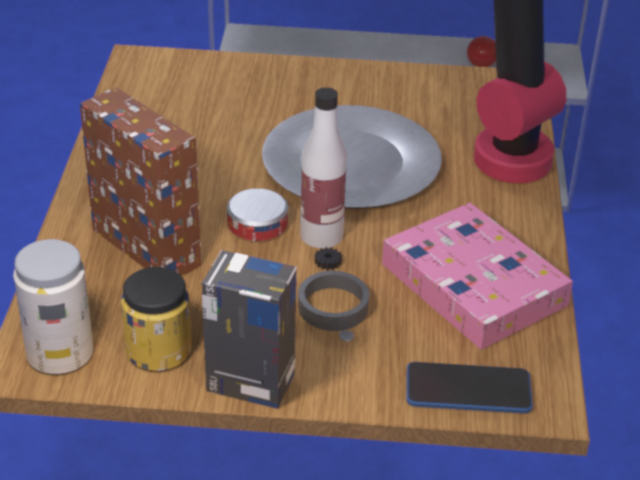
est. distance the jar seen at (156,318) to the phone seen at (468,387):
0.38 m
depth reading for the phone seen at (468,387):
1.57 m
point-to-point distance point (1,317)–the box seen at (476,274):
1.54 m
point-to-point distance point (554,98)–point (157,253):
0.62 m
